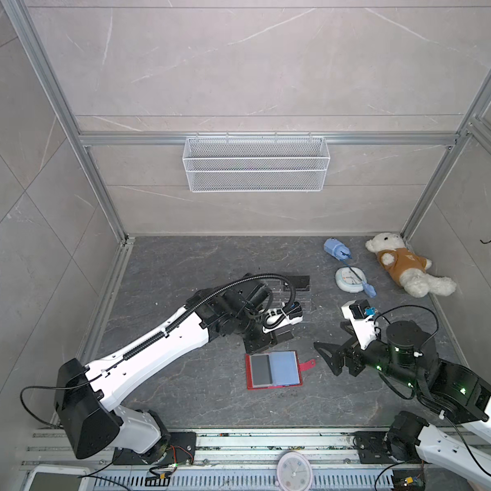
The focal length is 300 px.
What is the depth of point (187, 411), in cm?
81.1
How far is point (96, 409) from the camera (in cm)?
38.7
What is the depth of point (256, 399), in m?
0.828
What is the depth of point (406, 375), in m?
0.526
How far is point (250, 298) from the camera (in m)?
0.565
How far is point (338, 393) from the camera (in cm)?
84.0
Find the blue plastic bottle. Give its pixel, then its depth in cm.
(334, 246), 111.5 cm
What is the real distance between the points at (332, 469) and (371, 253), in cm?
72.3
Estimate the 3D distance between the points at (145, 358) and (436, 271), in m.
1.073
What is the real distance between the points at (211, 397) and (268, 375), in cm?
17.0
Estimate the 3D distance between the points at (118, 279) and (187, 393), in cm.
52.4
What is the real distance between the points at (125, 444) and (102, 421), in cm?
19.2
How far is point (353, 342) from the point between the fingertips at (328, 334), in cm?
9.5
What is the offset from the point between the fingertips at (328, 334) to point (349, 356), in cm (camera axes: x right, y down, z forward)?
1.5, 1.9, -10.1
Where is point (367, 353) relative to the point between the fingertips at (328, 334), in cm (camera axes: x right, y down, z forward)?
5.1, 1.4, -10.2
